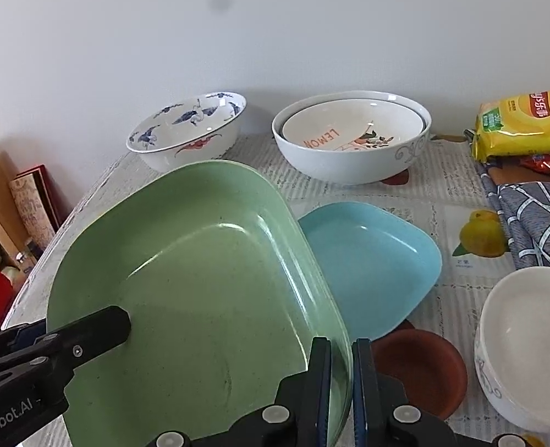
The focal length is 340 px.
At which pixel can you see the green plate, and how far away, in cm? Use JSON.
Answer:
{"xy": [202, 294], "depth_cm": 15.9}

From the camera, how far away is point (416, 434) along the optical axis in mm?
59

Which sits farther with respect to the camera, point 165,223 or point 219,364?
point 165,223

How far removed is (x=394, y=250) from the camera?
29.8 centimetres

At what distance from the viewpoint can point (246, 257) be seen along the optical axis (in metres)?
0.160

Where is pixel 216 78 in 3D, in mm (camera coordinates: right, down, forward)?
(-104, -240, 522)

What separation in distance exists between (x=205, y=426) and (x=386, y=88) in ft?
1.625

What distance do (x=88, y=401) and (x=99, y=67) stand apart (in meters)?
0.619

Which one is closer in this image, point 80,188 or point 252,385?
point 252,385

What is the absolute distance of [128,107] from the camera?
585 mm

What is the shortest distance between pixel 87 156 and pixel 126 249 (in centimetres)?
63.4

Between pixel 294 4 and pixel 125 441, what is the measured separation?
1.726 ft

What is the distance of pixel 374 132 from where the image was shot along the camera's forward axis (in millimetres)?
456

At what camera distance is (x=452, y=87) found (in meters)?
0.438

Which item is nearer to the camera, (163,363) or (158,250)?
(163,363)

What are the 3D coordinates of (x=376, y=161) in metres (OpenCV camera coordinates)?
(0.102, -0.065, 0.335)

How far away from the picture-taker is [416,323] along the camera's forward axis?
0.245 m

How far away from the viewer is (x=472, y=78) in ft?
1.378
